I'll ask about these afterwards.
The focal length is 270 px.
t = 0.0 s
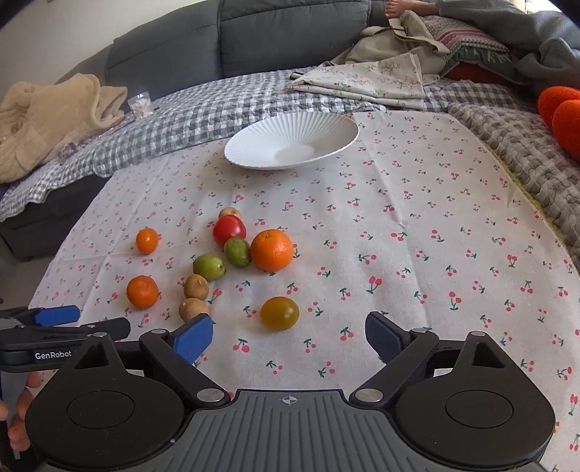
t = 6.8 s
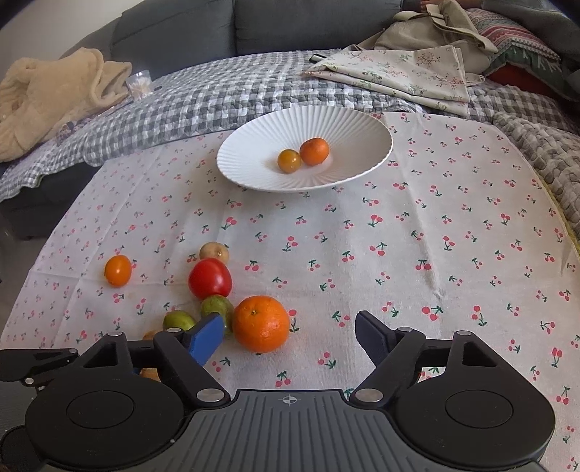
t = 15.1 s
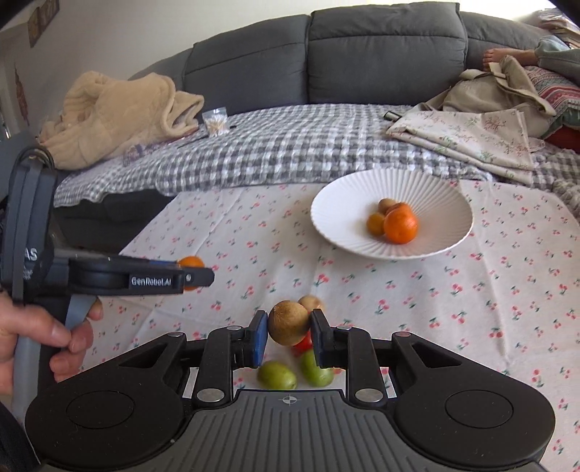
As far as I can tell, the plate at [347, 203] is 37.9 centimeters from the camera.
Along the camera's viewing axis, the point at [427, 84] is 66.1 centimeters out.
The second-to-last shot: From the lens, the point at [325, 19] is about 60.9 centimeters away.
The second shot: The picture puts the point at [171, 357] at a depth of 7.2 centimeters.
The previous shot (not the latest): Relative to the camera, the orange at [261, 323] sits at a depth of 17.6 centimeters.
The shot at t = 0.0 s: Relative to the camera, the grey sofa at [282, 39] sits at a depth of 75.7 centimeters.
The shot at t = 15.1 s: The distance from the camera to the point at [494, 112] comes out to 42.4 centimeters.
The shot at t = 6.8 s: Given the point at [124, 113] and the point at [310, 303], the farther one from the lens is the point at [124, 113].
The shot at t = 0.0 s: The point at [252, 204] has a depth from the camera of 35.7 centimeters.
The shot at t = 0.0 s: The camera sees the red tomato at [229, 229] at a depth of 29.1 centimeters.
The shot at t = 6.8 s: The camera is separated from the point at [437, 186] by 27.9 centimeters.
